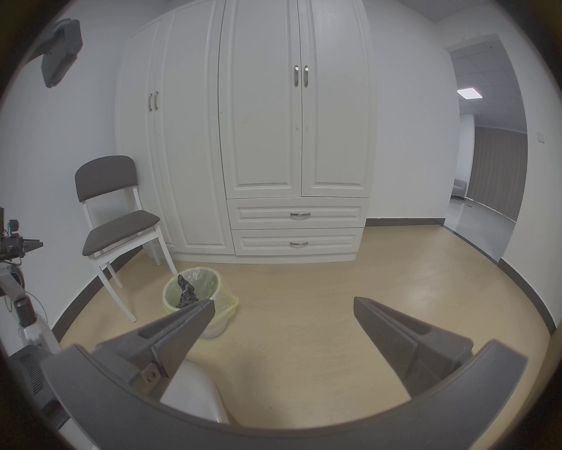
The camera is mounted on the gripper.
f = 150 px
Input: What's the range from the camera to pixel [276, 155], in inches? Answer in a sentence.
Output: Pixel [276, 155] lies at roughly 27.3 inches from the camera.
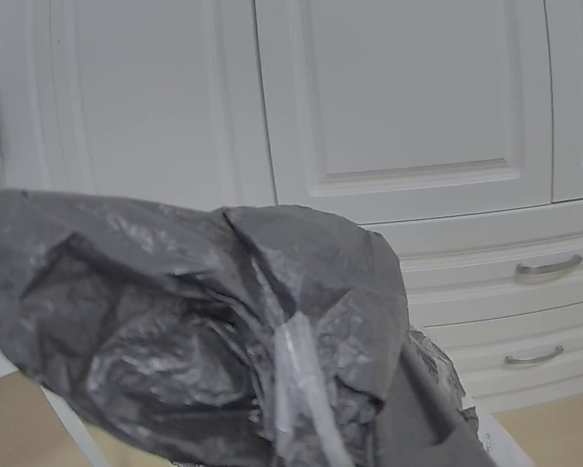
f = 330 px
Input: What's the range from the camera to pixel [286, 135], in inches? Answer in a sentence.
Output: Pixel [286, 135] lies at roughly 17.3 inches from the camera.
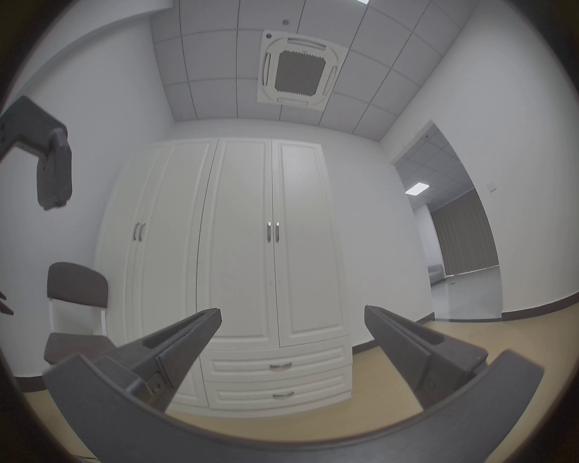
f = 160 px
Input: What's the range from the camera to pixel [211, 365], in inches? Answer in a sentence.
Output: Pixel [211, 365] lies at roughly 22.2 inches from the camera.
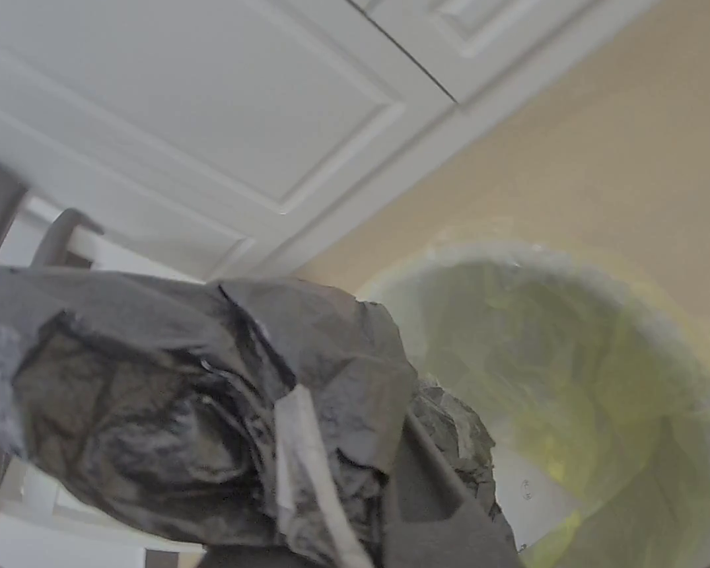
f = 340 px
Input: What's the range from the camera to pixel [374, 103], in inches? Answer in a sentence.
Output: Pixel [374, 103] lies at roughly 16.6 inches from the camera.
